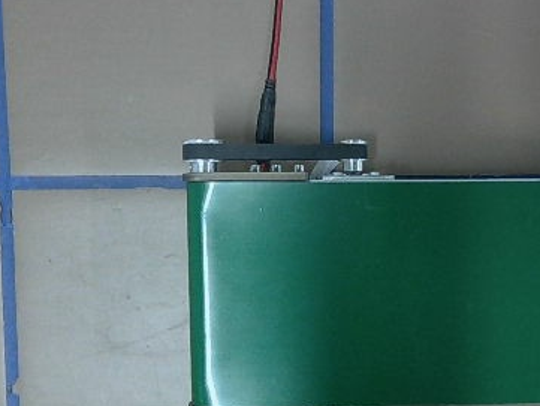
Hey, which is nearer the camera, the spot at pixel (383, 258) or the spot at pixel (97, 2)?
The spot at pixel (383, 258).
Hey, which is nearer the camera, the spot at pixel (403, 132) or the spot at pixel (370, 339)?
The spot at pixel (370, 339).
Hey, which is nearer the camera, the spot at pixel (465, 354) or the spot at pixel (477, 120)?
The spot at pixel (465, 354).
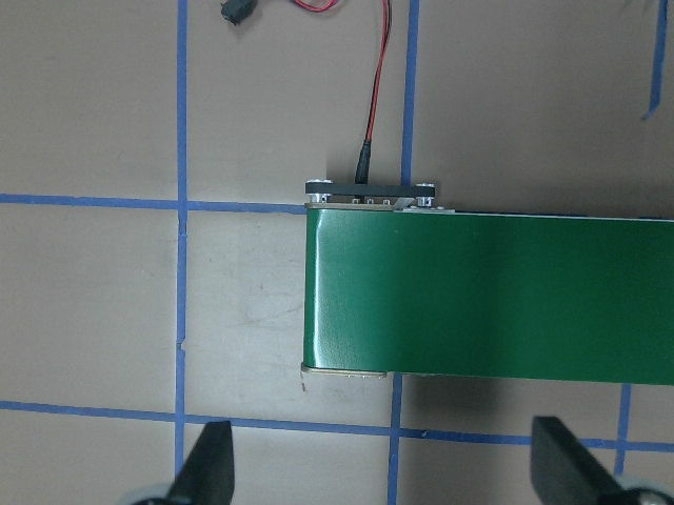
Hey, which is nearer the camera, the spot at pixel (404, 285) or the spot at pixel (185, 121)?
The spot at pixel (404, 285).
